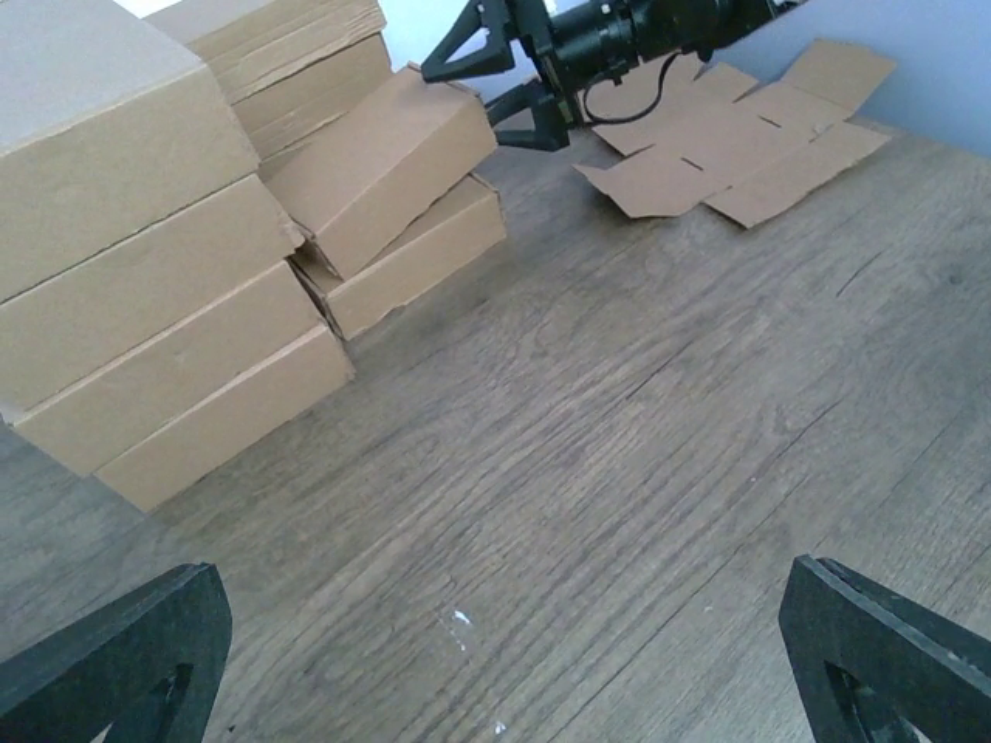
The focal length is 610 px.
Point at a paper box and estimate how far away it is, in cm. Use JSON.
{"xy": [373, 169], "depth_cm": 45.7}
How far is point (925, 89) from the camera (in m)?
0.604
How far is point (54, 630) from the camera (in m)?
0.393
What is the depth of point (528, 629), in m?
0.354
